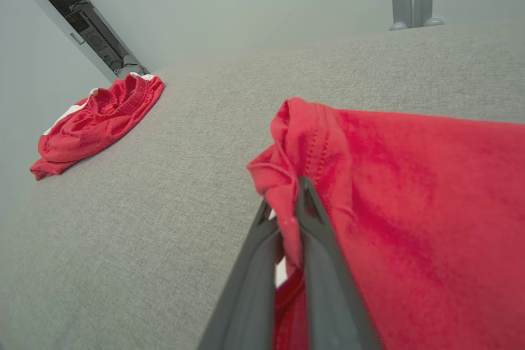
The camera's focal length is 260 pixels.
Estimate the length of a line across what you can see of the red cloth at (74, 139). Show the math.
Real span ≈ 25.1 cm
Edges: (32, 173), (154, 76)
Apparent span = √((154 - 32)² + (173 - 76)²) = 156 px
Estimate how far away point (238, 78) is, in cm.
36.4
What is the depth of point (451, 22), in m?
0.526
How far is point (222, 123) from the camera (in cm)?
30.1
